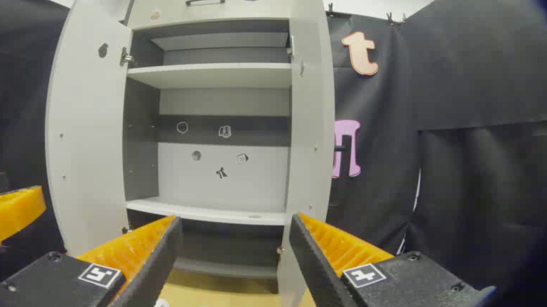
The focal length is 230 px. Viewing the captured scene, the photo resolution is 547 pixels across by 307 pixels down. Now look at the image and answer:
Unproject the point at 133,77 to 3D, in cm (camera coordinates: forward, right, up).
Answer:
(57.2, -42.7, 26.3)

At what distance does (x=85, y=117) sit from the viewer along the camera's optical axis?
0.380m

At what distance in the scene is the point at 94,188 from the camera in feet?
1.376

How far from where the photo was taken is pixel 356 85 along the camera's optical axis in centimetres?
108.3

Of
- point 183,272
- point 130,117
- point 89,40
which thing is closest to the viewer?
point 89,40

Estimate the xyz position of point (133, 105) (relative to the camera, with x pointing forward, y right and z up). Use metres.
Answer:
(0.604, -0.435, 0.167)

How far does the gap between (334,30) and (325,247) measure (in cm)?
131.0

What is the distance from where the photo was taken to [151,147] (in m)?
0.754

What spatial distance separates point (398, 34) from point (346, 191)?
107.1cm

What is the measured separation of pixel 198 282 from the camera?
643 millimetres

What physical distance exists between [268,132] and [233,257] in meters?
0.512

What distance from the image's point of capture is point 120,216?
20.58 inches

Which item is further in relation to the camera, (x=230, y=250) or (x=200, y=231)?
(x=200, y=231)

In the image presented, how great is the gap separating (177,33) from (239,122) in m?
0.417

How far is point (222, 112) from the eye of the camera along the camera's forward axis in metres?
0.808

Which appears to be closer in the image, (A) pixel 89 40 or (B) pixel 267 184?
(A) pixel 89 40

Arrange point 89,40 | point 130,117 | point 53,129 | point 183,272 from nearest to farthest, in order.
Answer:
point 53,129 → point 89,40 → point 130,117 → point 183,272

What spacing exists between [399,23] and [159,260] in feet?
5.149

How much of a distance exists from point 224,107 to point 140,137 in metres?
0.328

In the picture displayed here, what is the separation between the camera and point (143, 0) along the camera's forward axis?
47.9 cm

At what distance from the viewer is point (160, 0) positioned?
0.485 metres

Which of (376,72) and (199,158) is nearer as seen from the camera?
(199,158)

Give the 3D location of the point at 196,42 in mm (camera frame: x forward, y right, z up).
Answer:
(690, -264, 452)
